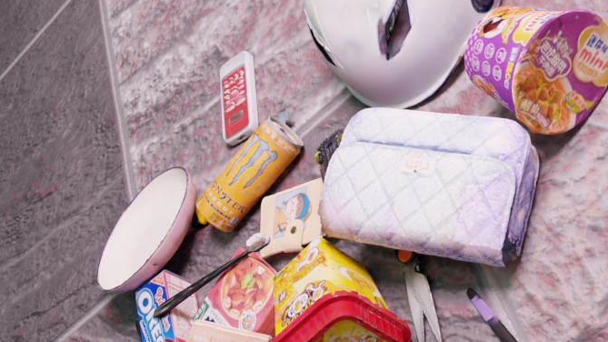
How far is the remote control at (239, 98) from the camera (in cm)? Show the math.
Edges: (235, 55), (241, 141)
True size across the line of sight ≈ 11.6 cm
Apparent size = √((241 − 235)² + (141 − 55)²) = 86 px
Focal length ≈ 830 px
Distance from the camera = focal length × true size / apparent size = 830 × 11.6 / 86 = 112.0 cm
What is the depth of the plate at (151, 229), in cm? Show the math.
Edges: (188, 171), (101, 288)
True size across the line of sight ≈ 19.3 cm
Apparent size = √((188 − 101)² + (288 − 171)²) = 146 px
Distance from the camera = focal length × true size / apparent size = 830 × 19.3 / 146 = 109.7 cm
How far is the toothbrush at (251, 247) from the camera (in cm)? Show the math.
Edges: (151, 316), (267, 236)
True size across the line of sight ≈ 16.2 cm
Apparent size = √((267 − 151)² + (316 − 236)²) = 141 px
Distance from the camera = focal length × true size / apparent size = 830 × 16.2 / 141 = 95.4 cm
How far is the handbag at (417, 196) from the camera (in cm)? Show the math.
Edges: (322, 186), (535, 186)
True size across the line of sight ≈ 20.2 cm
Apparent size = 535 − 322 = 213 px
Distance from the camera = focal length × true size / apparent size = 830 × 20.2 / 213 = 78.7 cm
